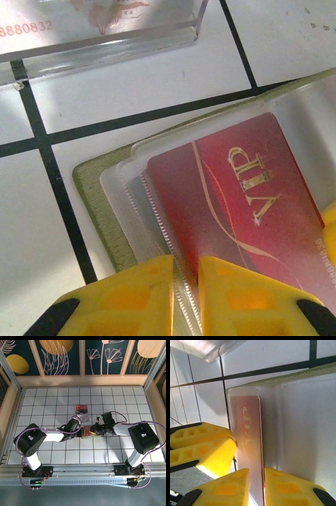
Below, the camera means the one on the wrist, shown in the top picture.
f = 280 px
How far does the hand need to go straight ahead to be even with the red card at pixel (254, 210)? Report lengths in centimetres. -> 1.5 cm
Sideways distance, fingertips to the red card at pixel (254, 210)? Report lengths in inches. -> right by 1.0 in
